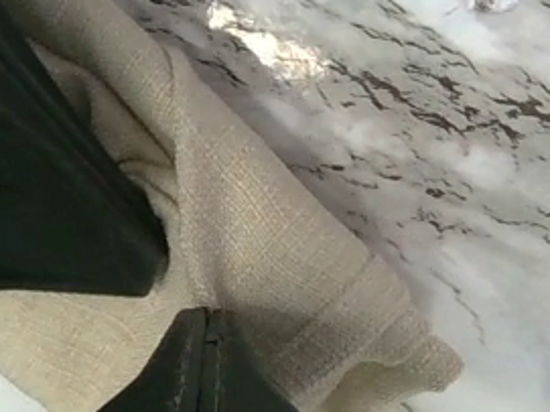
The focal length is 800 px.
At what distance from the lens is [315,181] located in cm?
16.2

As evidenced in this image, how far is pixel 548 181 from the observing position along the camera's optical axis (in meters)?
0.148

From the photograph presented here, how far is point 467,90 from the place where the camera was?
0.478ft

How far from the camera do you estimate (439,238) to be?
15.9 centimetres

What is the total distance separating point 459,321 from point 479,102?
0.152ft

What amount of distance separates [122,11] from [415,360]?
9.0cm

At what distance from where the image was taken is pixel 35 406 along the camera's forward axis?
0.212m

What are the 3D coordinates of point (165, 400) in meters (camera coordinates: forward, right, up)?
(0.098, -0.014, -0.024)

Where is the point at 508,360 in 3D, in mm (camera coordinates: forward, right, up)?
(165, 48, -32)

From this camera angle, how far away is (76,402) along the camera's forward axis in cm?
17.7

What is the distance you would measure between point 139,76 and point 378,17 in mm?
45

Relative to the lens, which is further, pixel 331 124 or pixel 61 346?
pixel 61 346

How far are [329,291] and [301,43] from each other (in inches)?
1.84

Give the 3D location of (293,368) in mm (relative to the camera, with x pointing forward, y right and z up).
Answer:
(147, 3, -30)

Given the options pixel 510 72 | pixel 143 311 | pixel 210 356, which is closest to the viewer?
pixel 210 356

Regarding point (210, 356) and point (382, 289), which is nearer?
point (210, 356)

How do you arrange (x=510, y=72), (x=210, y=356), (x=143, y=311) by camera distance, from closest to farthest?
(x=210, y=356) → (x=510, y=72) → (x=143, y=311)

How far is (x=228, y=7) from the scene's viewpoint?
0.500ft

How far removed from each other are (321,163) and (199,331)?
4.6 centimetres

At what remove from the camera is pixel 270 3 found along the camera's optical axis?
0.492 ft

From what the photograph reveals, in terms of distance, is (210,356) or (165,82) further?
(165,82)

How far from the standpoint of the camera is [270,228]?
0.469 ft

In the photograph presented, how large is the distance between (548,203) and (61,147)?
8.9 cm
